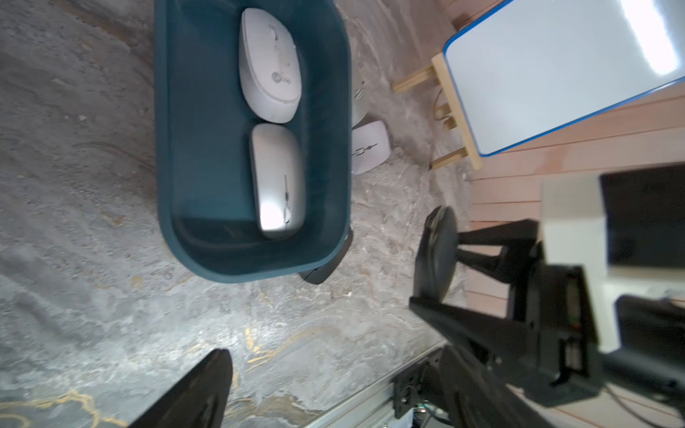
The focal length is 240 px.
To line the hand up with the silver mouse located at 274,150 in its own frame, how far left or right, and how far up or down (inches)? 2.4 inches to the left, then 1.5 inches up
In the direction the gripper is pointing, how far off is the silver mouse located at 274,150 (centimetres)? 17.7 centimetres
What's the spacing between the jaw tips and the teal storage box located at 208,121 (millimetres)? 211 millimetres
